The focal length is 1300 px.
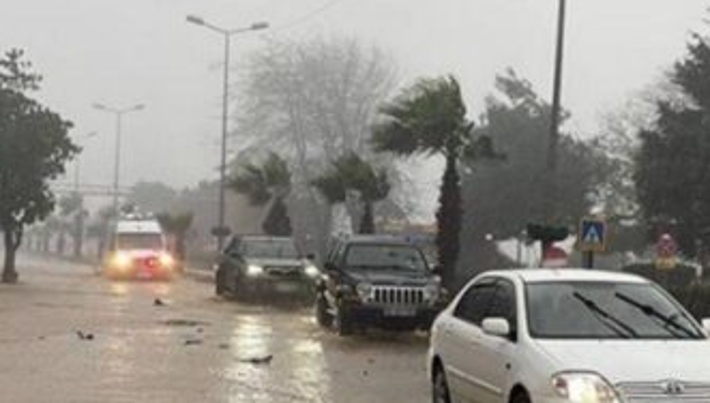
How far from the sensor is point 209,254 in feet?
265

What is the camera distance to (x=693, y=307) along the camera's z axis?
2932 cm

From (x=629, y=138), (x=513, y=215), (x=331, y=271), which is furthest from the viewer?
(x=629, y=138)

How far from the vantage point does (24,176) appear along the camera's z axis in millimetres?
43705

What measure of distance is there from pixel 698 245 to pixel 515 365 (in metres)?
28.5

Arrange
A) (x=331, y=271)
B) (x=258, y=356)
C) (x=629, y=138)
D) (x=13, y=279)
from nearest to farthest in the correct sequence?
1. (x=258, y=356)
2. (x=331, y=271)
3. (x=13, y=279)
4. (x=629, y=138)

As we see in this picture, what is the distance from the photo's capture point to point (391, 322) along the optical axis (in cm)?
2220

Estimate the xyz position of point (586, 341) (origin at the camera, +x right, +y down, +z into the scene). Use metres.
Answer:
(1.73, 1.05, 9.62)

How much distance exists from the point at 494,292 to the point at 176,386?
14.9 ft

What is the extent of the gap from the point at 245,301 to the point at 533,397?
24.8 metres

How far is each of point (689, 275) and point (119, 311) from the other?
639 inches

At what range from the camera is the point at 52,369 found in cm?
1567

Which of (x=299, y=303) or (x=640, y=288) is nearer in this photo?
(x=640, y=288)

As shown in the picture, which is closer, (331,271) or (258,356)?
(258,356)

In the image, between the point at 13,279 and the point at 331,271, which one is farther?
the point at 13,279

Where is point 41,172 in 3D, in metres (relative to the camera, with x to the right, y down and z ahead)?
(-10.38, -0.94, 44.31)

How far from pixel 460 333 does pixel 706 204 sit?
26154 mm

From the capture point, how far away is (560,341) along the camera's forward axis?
379 inches

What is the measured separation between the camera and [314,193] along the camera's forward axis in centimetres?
7758

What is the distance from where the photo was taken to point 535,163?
5539 cm

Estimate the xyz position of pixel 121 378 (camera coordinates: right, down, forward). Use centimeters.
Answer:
(-263, 200, 1489)

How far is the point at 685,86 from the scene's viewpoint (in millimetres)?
37576

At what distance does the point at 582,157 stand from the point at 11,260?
2289 cm
